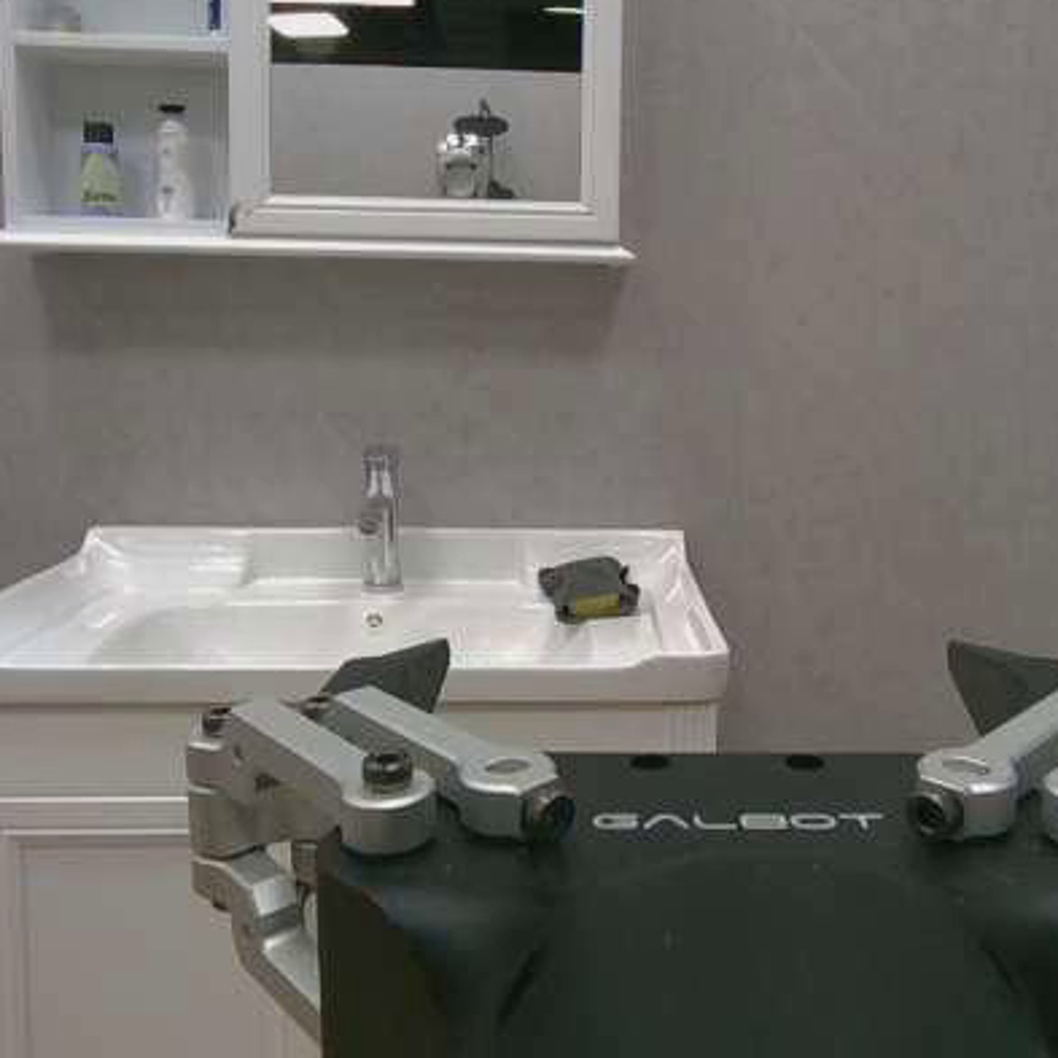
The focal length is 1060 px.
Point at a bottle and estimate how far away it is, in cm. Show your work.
Pixel: (103, 184)
Edges: (100, 122), (100, 214)
Size in the image = 214 - 122 = 92 px
Actual size ≈ 11.0 cm
Depth = focal length * actual size / size in the image = 1060 * 11.0 / 92 = 126.7 cm
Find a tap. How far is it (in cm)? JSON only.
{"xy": [378, 553], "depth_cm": 130.6}
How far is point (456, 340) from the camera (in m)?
1.327
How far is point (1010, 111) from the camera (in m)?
0.987
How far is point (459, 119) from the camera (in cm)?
129.1
